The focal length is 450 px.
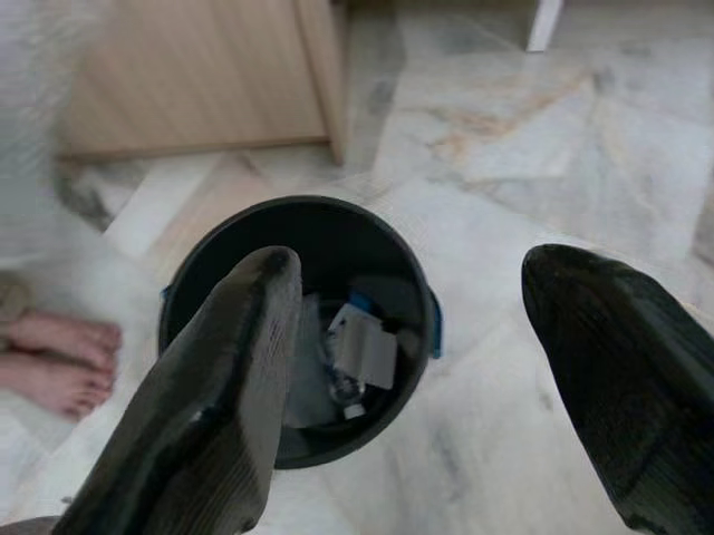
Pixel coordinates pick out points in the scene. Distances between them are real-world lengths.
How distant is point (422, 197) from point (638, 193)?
37.4cm

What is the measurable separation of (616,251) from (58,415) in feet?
3.15

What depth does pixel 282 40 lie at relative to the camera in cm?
59.2

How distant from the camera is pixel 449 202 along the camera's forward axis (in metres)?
0.81

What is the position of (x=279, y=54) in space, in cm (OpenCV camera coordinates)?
(-9.9, -28.3, 61.4)

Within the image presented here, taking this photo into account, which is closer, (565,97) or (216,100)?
(216,100)

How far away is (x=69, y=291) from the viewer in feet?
2.77

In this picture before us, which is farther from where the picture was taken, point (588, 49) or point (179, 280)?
point (588, 49)

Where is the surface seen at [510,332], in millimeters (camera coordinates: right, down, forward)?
(249, 112, 712)

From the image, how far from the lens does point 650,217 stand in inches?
29.99

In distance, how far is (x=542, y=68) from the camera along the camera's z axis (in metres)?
0.89

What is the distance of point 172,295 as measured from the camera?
0.49 meters

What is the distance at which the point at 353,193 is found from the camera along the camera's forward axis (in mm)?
844

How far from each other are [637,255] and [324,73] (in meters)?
0.58

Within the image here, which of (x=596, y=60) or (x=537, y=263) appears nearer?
(x=537, y=263)

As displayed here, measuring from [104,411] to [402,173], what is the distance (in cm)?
65.5

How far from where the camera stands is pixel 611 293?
69 millimetres
